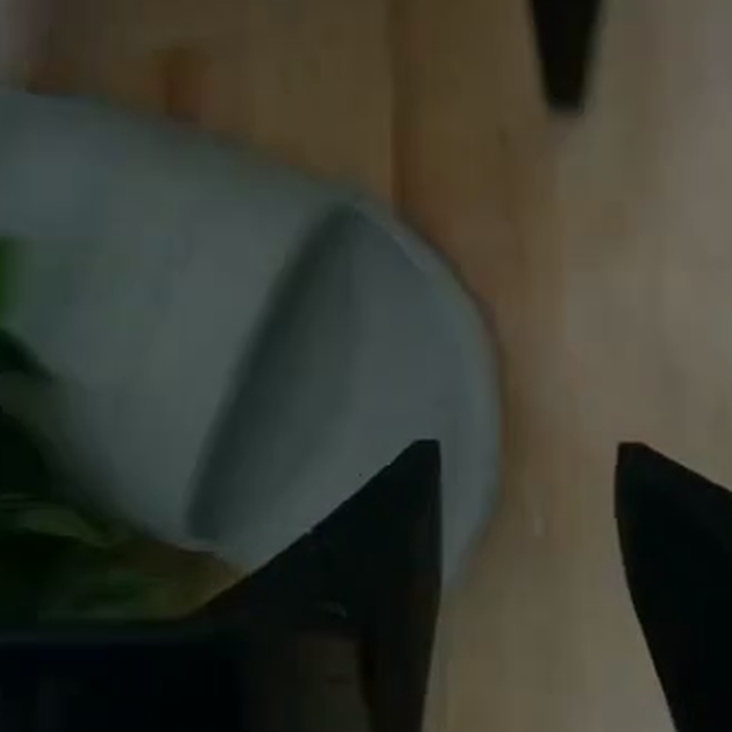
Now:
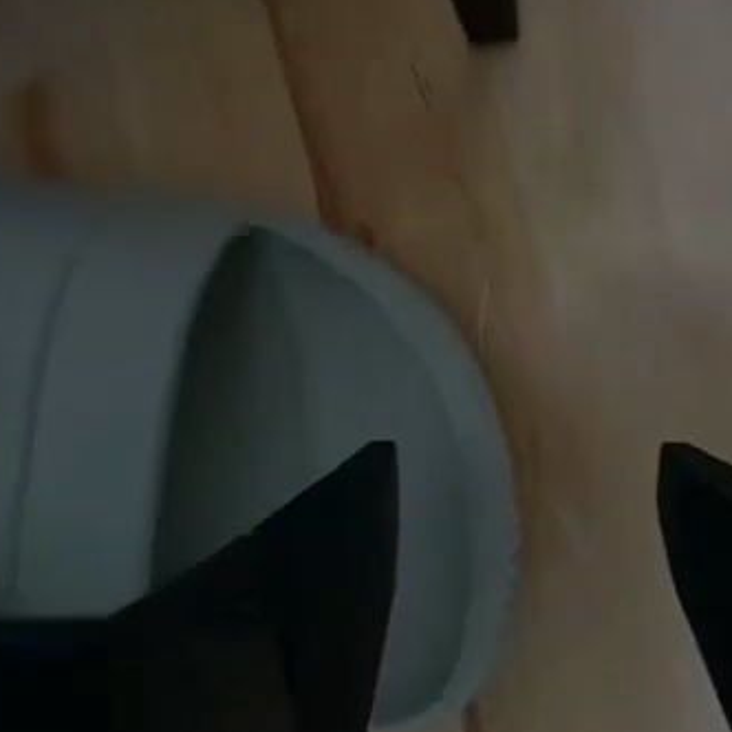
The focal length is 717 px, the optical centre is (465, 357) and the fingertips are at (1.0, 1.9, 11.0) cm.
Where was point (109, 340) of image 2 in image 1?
[221, 269]
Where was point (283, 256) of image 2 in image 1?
[364, 234]
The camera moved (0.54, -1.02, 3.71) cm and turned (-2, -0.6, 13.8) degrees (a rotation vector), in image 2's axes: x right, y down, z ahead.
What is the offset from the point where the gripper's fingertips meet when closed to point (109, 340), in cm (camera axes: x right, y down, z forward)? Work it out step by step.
Same point in image 1: (221, 269)
Lens distortion: small
Without the rotation = (221, 269) rotated by (2, 0.6, -13.8) degrees = (212, 304)
Disparity in x = 212 - 109 = 103 px
Pixels from centre = 212 - 465 = -253 px
Depth = (focal length × move right - pixels from centre × move ahead) / disparity = (717 × 0.54 - (-253) × 3.71) / 103 = (387.18 - (-938.63)) / 103 = 1325.81 / 103 = 12.9 cm
Right of the camera = (x - centre x) × depth / focal length = (109 - 465) × 12.9 / 717 = -6.4 cm
Down from the camera = (y - centre y) × depth / focal length = (340 - 357) × 12.9 / 717 = -0.3 cm
Offset = (right, down, depth) - fingertips = (-6.4, -0.3, 12.9) - (1.0, 1.9, 11.0) = (-7.4, -2.2, 1.9) cm
If I closed now, would that point be between the fingertips? no
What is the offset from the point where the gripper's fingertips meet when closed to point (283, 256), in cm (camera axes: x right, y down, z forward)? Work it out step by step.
Same point in image 1: (364, 234)
Lens distortion: small
Without the rotation = (364, 234) rotated by (2, 0.6, -13.8) degrees = (341, 235)
Disparity in x = 341 - 283 = 58 px
Pixels from centre = 341 - 465 = -124 px
Depth = (focal length × move right - pixels from centre × move ahead) / disparity = (717 × 0.54 - (-124) × 3.71) / 58 = (387.18 - (-460.04)) / 58 = 847.22 / 58 = 14.6 cm
Right of the camera = (x - centre x) × depth / focal length = (283 - 465) × 14.6 / 717 = -3.7 cm
Down from the camera = (y - centre y) × depth / focal length = (256 - 357) × 14.6 / 717 = -2.1 cm
Offset = (right, down, depth) - fingertips = (-3.7, -2.1, 14.6) - (1.0, 1.9, 11.0) = (-4.7, -4.0, 3.6) cm
If I closed now, would that point be between the fingertips? no
